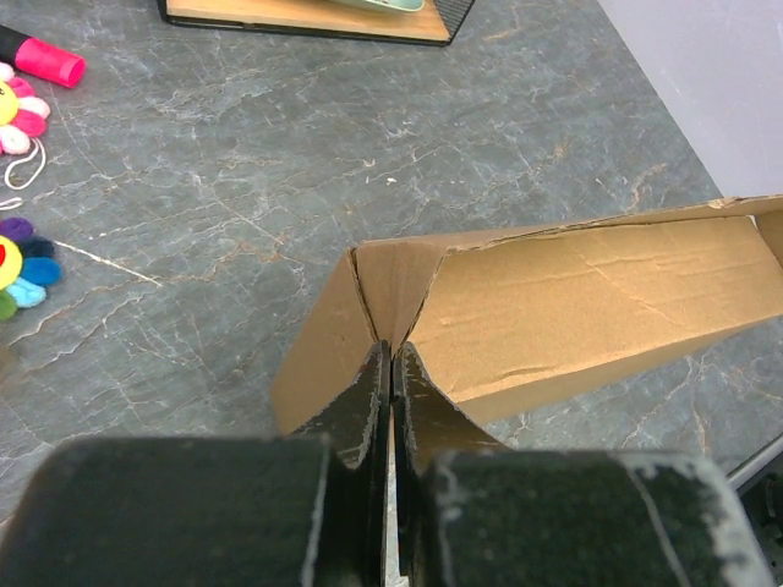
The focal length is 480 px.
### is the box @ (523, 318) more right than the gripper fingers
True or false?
true

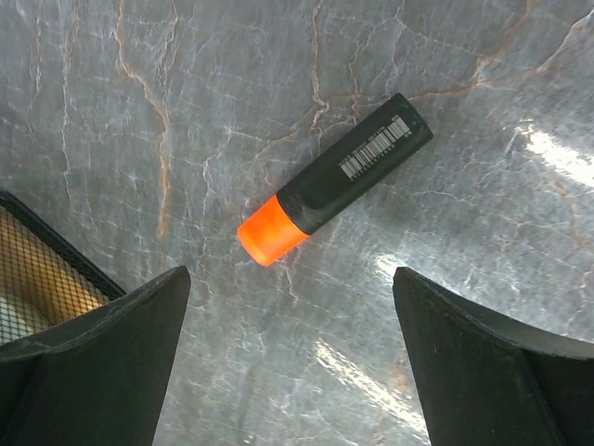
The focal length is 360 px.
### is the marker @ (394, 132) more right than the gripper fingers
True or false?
true

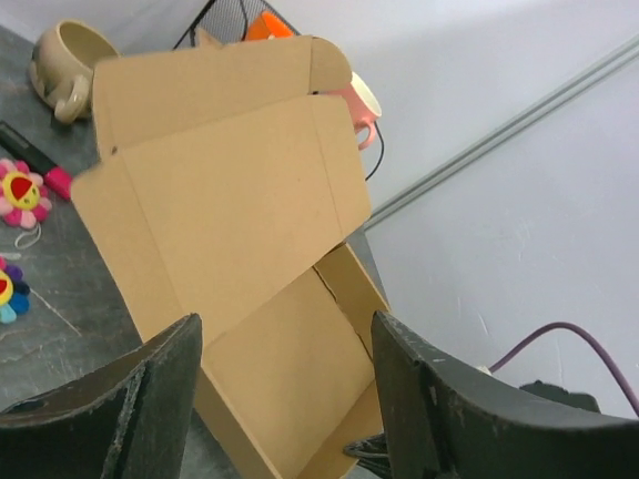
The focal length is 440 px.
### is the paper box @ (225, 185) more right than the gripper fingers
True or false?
false

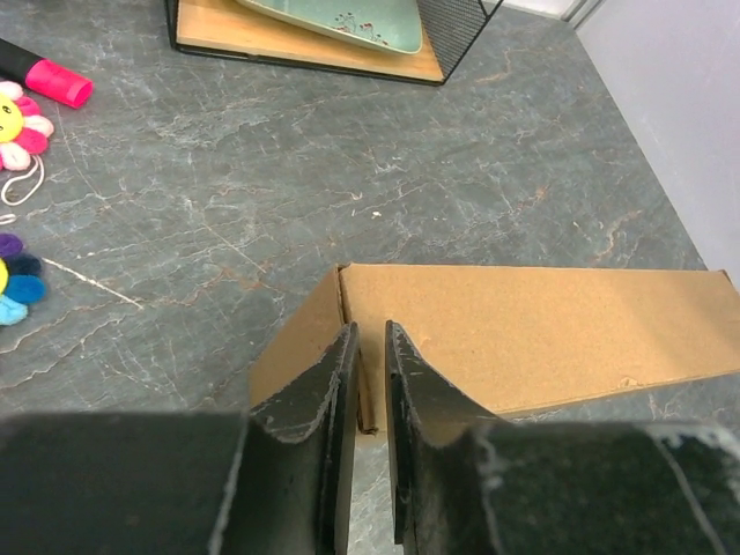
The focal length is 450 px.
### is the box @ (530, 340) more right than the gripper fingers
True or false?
true

